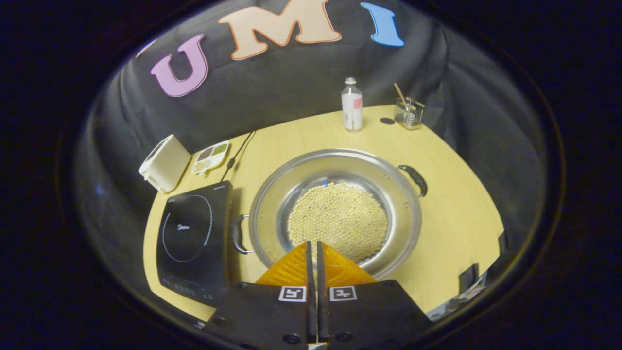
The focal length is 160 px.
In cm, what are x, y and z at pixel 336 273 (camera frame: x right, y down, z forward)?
(1.7, 7.4, 8.9)

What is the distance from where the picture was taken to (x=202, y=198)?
31.8cm

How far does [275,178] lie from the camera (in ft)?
0.969

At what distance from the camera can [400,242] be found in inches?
7.67

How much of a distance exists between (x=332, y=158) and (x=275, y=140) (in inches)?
11.64

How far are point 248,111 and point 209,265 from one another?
22.92 inches

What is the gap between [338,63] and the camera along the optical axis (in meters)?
0.403

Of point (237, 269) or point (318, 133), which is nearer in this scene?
point (237, 269)

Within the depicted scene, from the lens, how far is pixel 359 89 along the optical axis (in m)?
0.505

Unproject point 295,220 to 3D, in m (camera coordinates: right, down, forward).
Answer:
(-0.033, 0.098, 0.309)

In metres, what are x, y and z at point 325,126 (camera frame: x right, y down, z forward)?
(0.049, -0.209, 0.522)

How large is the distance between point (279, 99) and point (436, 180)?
58.6 centimetres

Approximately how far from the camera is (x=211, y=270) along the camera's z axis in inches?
7.73

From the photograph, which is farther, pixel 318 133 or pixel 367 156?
pixel 318 133

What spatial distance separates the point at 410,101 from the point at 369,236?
1.726 ft

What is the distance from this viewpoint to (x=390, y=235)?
22.8 centimetres

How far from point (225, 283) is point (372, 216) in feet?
1.016

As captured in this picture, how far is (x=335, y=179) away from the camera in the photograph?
1.065 ft

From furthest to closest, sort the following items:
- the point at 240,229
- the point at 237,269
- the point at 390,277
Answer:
the point at 240,229
the point at 237,269
the point at 390,277

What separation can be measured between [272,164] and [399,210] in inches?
13.94

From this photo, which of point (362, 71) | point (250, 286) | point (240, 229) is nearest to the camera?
point (250, 286)

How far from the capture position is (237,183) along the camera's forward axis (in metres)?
0.415

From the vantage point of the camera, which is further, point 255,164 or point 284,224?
point 255,164
